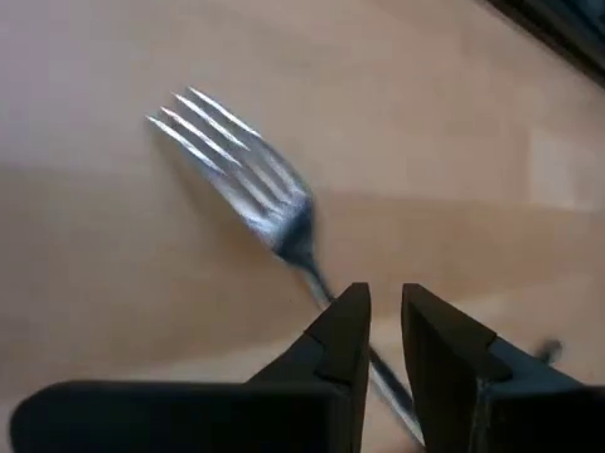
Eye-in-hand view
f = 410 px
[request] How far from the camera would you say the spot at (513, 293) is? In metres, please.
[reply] 0.223 m
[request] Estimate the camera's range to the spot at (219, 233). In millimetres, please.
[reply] 113 mm
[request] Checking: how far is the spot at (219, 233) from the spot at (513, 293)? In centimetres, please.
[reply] 18.4 cm
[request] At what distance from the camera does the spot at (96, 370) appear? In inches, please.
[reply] 3.8 in
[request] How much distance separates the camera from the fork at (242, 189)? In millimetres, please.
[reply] 115 mm
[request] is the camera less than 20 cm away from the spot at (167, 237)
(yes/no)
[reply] Yes
